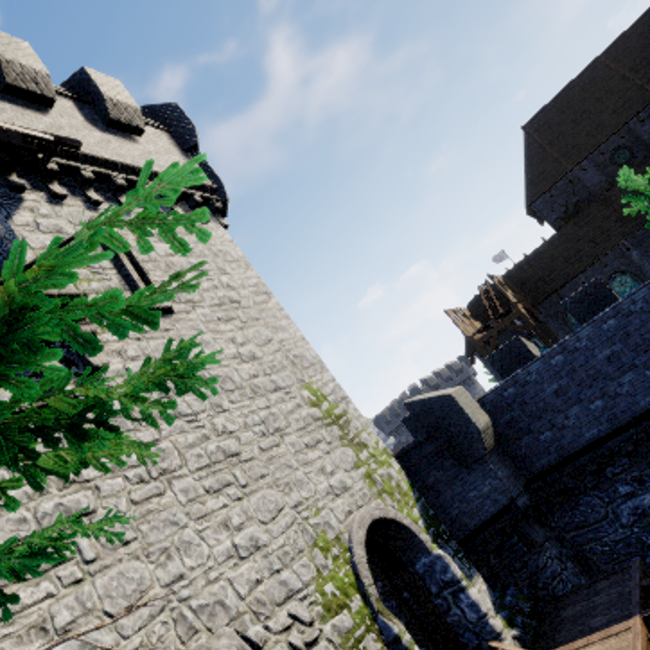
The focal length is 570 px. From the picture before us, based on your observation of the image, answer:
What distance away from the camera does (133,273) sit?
1156 cm

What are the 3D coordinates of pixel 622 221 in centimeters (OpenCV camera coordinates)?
(1774, -616, 3893)

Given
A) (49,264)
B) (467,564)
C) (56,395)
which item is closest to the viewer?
(49,264)

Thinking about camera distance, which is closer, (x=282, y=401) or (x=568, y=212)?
(x=282, y=401)

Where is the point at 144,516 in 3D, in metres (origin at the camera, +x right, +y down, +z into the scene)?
(-2.63, 2.77, 7.85)

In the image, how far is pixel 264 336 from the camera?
46.7ft

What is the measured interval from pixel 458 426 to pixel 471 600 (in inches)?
173

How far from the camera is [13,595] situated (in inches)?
106

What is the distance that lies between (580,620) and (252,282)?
10946 mm

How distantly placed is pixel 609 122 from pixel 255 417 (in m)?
38.8

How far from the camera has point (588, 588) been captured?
14200 mm

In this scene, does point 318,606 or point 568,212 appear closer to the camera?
point 318,606

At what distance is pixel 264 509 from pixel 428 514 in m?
5.75

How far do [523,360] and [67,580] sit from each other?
1778 cm

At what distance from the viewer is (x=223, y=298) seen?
551 inches

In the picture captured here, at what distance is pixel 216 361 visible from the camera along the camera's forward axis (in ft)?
7.11

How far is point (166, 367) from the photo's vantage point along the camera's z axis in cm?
224

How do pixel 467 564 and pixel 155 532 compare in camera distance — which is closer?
pixel 155 532

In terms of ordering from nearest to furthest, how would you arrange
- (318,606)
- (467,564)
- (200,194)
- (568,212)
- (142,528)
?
(142,528) → (318,606) → (467,564) → (200,194) → (568,212)

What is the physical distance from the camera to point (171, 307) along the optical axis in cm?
1180

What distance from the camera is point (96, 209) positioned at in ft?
40.8

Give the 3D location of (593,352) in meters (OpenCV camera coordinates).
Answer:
(6.84, 0.79, 16.26)

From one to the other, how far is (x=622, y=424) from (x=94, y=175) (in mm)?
14577
